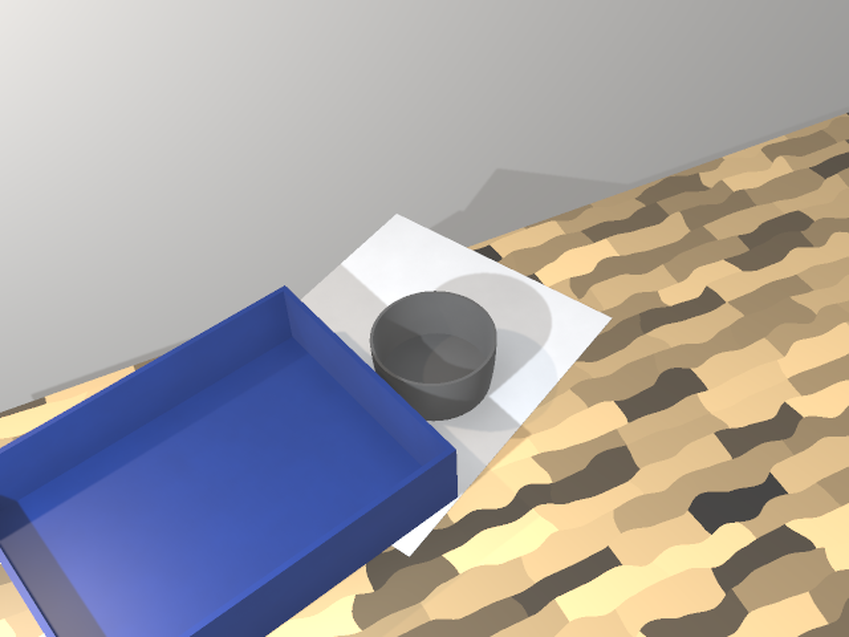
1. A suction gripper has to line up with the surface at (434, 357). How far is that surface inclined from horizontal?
0°
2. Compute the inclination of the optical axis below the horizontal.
47°
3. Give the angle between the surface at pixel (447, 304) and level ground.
87°
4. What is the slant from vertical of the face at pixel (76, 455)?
1°
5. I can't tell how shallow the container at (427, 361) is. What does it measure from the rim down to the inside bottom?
6 centimeters
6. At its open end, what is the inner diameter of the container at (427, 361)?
13 centimeters
